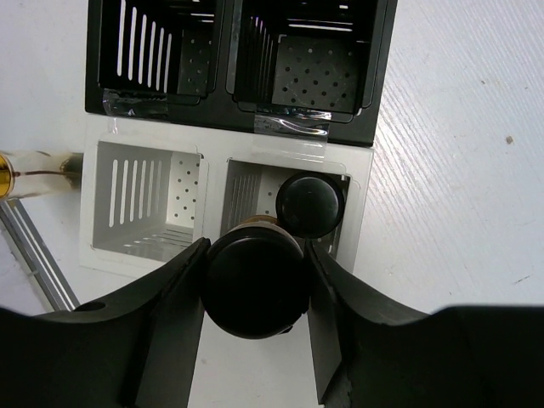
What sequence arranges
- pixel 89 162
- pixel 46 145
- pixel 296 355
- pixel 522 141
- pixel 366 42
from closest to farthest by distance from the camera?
pixel 366 42 < pixel 89 162 < pixel 522 141 < pixel 296 355 < pixel 46 145

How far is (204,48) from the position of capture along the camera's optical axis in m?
0.305

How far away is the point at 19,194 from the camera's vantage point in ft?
0.903

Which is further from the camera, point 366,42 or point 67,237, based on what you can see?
point 67,237

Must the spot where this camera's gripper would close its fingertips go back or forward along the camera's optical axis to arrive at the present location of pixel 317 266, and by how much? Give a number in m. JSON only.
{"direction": "back", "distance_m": 0.039}

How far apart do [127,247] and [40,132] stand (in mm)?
240

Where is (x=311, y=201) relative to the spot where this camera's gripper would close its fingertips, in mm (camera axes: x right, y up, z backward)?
(30, 21, -51)

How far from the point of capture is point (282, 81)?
0.970 feet

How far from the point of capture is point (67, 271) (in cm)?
39.7

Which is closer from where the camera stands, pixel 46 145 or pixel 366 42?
pixel 366 42

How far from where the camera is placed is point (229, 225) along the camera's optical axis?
23.1 centimetres

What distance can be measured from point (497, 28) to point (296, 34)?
0.171m

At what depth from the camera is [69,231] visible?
0.389 metres

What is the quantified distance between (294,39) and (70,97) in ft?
0.842

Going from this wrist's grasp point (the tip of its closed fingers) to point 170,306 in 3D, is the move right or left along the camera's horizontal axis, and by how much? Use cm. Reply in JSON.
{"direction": "left", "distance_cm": 2.1}

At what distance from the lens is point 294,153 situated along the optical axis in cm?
19.8

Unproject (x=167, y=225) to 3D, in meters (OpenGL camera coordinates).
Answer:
(-0.103, -0.017, -0.329)

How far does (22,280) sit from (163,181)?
24.9 centimetres

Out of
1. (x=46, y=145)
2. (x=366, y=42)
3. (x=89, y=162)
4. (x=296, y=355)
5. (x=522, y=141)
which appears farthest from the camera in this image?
(x=46, y=145)

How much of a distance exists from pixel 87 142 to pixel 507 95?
1.111ft

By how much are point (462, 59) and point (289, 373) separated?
350mm

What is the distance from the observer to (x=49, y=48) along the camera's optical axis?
36.2 centimetres

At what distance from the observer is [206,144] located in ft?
0.682

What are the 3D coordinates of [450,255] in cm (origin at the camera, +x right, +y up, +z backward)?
(16.8, -4.4, -31.1)

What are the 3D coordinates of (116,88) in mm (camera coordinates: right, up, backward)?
(-109, 84, -231)

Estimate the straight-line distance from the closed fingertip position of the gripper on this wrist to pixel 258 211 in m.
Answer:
0.167
